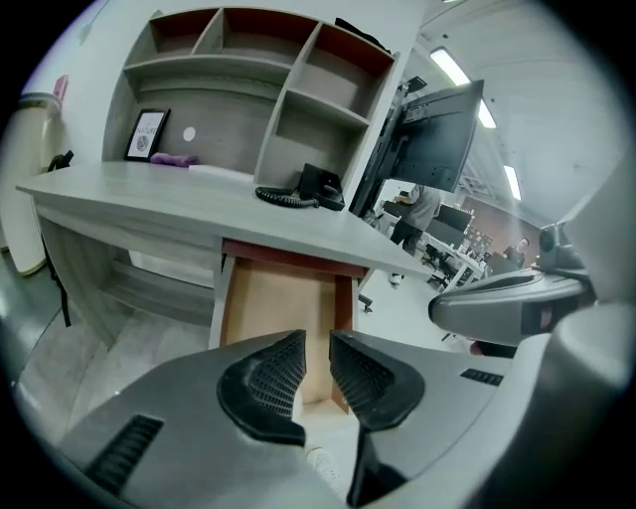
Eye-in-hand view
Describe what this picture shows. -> A wide-angle view past a robot gripper shows a grey desk with an open, empty-looking drawer, a shelf unit, a black telephone and a framed sign, with an office area in the background.
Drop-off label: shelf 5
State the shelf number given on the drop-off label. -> Shelf 5
Camera distance of the spot at (374,177)? Tell me briefly. -> About 91.2 centimeters.
Could you estimate how far the black telephone at (318,186) is from the camera? Tell me briefly. -> 38.4 centimeters.
Where along the depth axis is the spot at (281,239), counting from the camera? Tell me briefly. -> The spot at (281,239) sits about 12.3 centimeters away.
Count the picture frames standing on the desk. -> One
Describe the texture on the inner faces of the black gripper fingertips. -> A grid of small raised bumps
